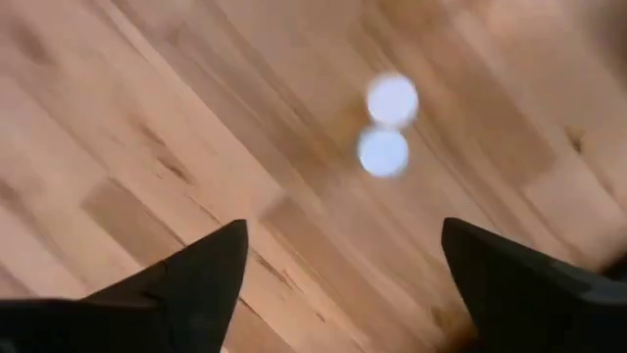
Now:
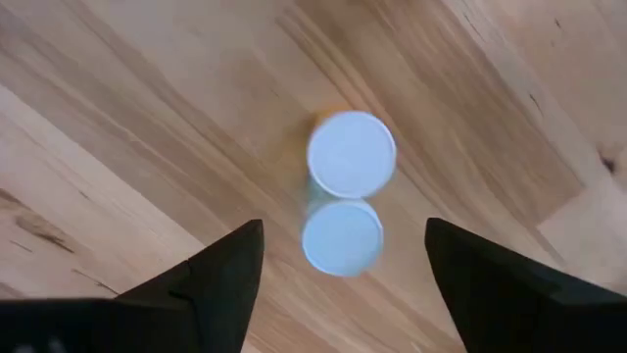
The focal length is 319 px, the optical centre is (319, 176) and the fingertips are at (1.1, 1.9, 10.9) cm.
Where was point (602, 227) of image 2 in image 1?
[573, 193]
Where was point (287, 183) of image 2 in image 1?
[341, 145]
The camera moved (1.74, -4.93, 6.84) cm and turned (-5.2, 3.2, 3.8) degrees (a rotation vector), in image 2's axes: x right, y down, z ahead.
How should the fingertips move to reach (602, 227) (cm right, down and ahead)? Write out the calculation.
In image 1: (573, 193)
Lens distortion: small
Corrected for the turn = (573, 193) rotated by (5.2, -3.2, -3.8) degrees = (545, 148)
Parallax in y = 148 - 227 = -79 px
Pixels from centre = 148 - 176 = -28 px
Depth = (focal length * move down - pixels from centre * move ahead) / parallax = (319 * (-4.93) - (-28) * 6.84) / (-79) = (-1572.67 - (-191.52)) / (-79) = -1381.15 / (-79) = 17.5 cm
Right of the camera ≈ 15.7 cm
Down from the camera ≈ 2.9 cm
From the fingertips = (right, down, depth) - fingertips = (15.7, 2.9, 17.5) - (1.1, 1.9, 10.9) = (14.6, 1.0, 6.6) cm
Is that point where the fingertips would close? no
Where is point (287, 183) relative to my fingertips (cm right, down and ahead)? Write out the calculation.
In image 1: (341, 145)
Lens distortion: small
Corrected for the turn = (341, 145) rotated by (5.2, -3.2, -3.8) degrees = (320, 115)
Parallax in y = 115 - 183 = -68 px
Pixels from centre = 115 - 176 = -61 px
Depth = (focal length * move down - pixels from centre * move ahead) / parallax = (319 * (-4.93) - (-61) * 6.84) / (-68) = (-1572.67 - (-417.24)) / (-68) = -1155.43 / (-68) = 17.0 cm
Right of the camera = (x - centre x) * depth / focal length = (287 - 319) * 17.0 / 319 = -1.7 cm
Down from the camera = (y - centre y) * depth / focal length = (183 - 176) * 17.0 / 319 = 0.4 cm
From the fingertips = (right, down, depth) - fingertips = (-1.7, 0.4, 17.0) - (1.1, 1.9, 10.9) = (-2.8, -1.5, 6.1) cm
Is that point where the fingertips would close? no
